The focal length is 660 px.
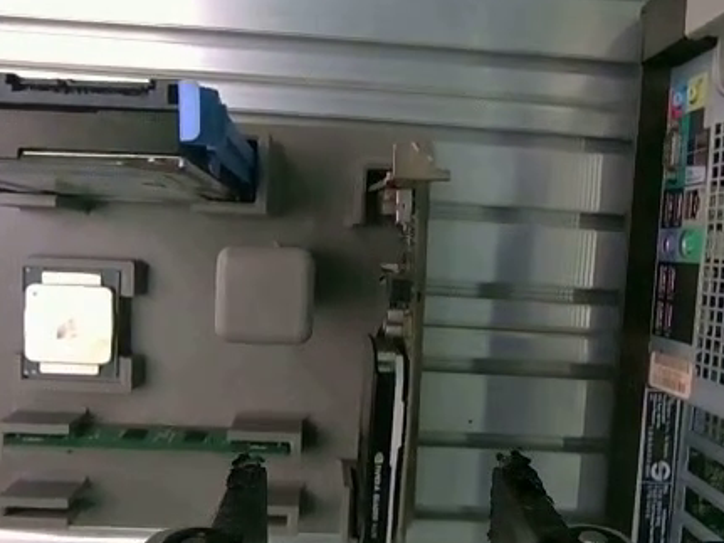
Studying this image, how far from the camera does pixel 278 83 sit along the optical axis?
1.109ft

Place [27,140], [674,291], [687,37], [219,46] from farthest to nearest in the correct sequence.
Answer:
1. [219,46]
2. [674,291]
3. [687,37]
4. [27,140]

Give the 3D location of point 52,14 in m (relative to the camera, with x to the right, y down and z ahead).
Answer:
(-0.157, -0.131, 0.333)

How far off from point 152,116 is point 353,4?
0.189 metres

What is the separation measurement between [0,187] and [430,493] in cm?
25.7

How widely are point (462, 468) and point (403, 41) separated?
224mm

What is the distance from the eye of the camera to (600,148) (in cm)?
34.6

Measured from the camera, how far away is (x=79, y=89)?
0.183 m

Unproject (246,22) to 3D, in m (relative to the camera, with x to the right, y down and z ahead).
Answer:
(-0.059, -0.126, 0.336)

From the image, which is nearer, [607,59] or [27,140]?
[27,140]

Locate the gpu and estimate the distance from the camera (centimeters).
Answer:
(388,432), 26.4 centimeters

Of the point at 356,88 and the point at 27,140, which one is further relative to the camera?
the point at 356,88

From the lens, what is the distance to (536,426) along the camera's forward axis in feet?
1.148

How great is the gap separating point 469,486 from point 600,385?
0.087 meters

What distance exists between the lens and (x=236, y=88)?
337 millimetres

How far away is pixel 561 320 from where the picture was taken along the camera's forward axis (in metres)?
0.349

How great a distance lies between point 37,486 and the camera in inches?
12.72

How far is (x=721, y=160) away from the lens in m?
0.284

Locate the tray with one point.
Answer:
[183,357]
